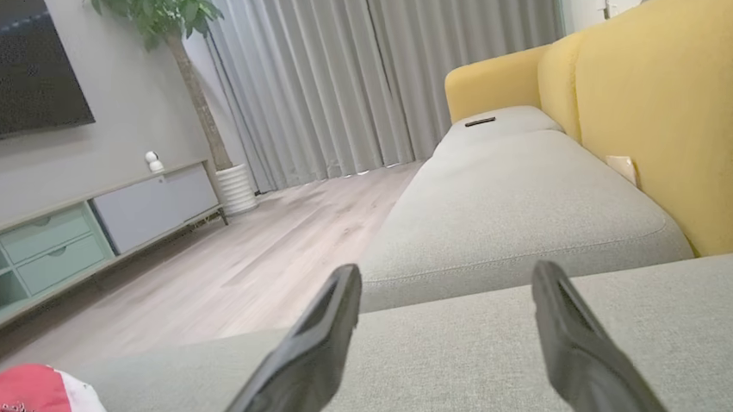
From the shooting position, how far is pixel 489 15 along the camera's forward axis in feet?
11.271

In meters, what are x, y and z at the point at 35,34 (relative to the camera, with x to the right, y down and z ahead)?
(-1.772, -0.918, 2.631)

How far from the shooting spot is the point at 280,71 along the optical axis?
4041mm

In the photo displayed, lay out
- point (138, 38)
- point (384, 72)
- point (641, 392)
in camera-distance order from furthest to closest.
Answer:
1. point (384, 72)
2. point (138, 38)
3. point (641, 392)

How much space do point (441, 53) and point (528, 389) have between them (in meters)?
3.659

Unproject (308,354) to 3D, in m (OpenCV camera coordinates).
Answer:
(-0.011, 0.028, 0.082)

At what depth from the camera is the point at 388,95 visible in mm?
3823

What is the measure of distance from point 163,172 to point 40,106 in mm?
654

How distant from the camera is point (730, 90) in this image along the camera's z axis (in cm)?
45.9

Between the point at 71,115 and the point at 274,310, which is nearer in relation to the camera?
the point at 274,310

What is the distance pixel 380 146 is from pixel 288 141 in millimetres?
867

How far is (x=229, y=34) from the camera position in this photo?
13.365 feet

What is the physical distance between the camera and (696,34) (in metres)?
0.533

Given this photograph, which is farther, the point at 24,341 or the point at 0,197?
the point at 0,197

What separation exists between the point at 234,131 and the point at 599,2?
3.253m

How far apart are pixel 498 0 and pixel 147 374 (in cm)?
364.9

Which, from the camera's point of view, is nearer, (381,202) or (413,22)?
(381,202)

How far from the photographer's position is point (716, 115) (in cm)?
48.9

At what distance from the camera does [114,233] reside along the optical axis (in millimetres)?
2438

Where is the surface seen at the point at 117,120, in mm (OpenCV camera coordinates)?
(-1597, -547, 3097)

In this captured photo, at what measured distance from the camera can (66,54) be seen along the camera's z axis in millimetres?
2774

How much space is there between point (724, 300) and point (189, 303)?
1.902m

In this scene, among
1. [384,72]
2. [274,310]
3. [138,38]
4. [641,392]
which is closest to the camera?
[641,392]
